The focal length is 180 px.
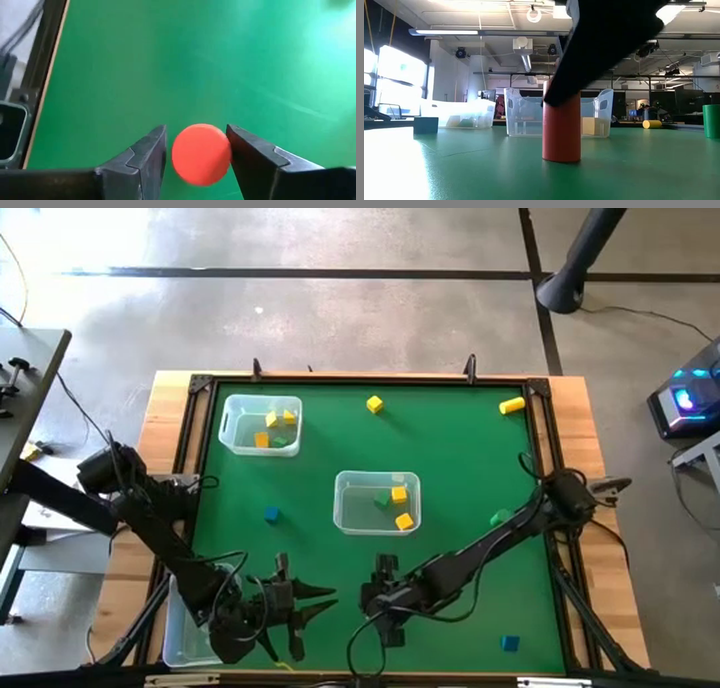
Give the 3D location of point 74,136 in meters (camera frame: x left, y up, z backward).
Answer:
(0.090, -0.029, -0.150)

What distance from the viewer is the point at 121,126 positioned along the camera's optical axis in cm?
15.1

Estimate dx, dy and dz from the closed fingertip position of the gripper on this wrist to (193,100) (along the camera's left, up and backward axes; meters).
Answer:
(0.001, 0.019, -0.046)

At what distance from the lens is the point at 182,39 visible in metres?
0.170

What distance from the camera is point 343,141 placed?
0.144m

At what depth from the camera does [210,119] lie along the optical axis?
151mm

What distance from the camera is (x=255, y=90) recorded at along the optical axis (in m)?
0.156

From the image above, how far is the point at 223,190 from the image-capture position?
137mm

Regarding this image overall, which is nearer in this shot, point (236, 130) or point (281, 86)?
point (236, 130)

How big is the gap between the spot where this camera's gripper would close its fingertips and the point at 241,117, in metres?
0.057

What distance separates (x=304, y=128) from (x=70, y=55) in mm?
216

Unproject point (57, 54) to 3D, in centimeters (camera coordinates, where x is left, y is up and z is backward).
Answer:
(11.7, 4.3, -16.9)

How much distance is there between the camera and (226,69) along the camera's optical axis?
161 millimetres

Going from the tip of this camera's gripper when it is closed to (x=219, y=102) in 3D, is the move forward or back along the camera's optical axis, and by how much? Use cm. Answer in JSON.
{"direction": "forward", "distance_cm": 4.5}

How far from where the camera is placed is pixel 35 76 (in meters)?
0.163

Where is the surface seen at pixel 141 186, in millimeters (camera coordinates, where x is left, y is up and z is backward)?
(14, -29, -61)

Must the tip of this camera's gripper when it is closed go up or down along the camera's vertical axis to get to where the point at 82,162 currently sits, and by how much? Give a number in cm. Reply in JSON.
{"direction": "down", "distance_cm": 3.2}

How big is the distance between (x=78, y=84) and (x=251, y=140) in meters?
0.151

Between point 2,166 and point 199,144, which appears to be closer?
point 199,144

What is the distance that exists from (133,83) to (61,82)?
66 mm

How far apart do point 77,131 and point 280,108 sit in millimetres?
172

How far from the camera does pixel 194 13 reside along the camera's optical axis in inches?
6.94

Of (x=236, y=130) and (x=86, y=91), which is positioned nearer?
(x=236, y=130)

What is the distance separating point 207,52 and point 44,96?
151 millimetres

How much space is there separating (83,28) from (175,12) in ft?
0.300
